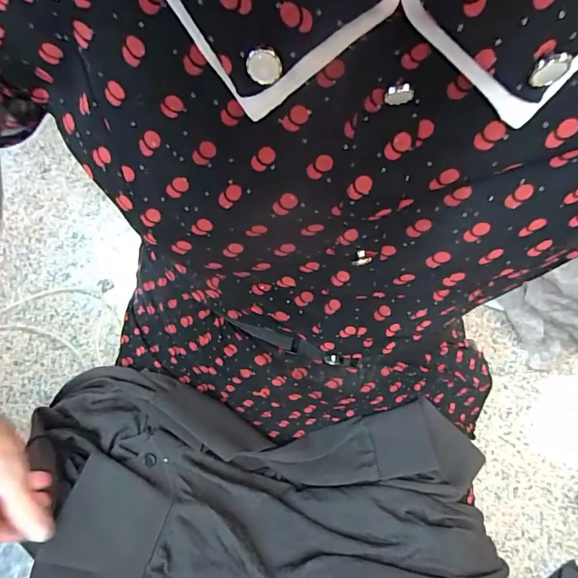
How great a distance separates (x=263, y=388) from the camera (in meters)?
0.334

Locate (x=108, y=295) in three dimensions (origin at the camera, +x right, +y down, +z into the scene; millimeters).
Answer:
(-474, 33, 1164)

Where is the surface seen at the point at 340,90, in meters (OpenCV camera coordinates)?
(0.021, -0.073, 0.182)

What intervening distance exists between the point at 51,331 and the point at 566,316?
1293 millimetres

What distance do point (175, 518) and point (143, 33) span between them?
0.316 metres

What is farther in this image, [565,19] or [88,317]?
[88,317]

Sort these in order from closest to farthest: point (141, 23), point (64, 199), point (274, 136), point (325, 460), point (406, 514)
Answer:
point (141, 23) < point (274, 136) < point (406, 514) < point (325, 460) < point (64, 199)

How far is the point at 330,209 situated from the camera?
7.86 inches

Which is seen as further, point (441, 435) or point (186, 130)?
point (441, 435)

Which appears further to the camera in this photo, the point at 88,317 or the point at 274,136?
the point at 88,317

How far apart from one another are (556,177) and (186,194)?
0.541 feet

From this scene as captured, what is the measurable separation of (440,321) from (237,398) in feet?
0.582

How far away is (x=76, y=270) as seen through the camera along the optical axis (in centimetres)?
121.1

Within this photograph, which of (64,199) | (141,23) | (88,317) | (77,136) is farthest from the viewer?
(64,199)

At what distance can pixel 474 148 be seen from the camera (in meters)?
0.179

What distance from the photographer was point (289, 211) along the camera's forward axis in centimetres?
20.3

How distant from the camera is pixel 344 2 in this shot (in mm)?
149

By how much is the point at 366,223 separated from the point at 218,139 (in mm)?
74

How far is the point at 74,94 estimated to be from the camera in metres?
0.211

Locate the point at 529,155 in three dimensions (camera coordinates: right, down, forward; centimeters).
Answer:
(9.6, -5.0, 18.1)

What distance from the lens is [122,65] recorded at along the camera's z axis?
0.184 metres

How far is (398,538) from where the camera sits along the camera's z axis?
32.4 cm

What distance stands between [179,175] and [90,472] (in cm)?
26.2
